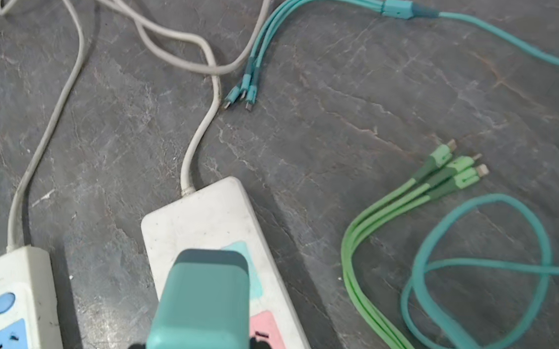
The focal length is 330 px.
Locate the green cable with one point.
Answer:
(394, 203)

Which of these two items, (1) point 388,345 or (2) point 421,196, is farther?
(2) point 421,196

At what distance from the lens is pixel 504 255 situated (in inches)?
9.48

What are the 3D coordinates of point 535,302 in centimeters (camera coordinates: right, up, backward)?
(13.7, -6.7, -23.0)

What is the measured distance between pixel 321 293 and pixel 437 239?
0.262 feet

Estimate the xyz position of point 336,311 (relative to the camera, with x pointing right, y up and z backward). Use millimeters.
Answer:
(33, -82, -230)

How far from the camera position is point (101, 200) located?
0.869 ft

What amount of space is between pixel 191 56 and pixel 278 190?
15.7 centimetres

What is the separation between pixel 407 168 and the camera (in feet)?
0.87

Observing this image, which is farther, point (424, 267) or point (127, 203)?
point (127, 203)

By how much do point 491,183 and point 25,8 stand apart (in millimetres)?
525

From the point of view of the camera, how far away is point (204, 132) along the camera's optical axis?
284 millimetres

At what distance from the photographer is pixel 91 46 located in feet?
1.10

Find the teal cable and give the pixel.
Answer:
(398, 9)

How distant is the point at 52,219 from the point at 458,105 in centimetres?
33.6

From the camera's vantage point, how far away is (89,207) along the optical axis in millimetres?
263

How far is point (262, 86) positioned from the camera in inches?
11.74

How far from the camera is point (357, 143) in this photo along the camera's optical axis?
0.27m

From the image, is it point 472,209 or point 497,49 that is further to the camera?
point 497,49

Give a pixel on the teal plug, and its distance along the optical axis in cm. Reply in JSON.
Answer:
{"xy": [201, 311], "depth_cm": 8.4}
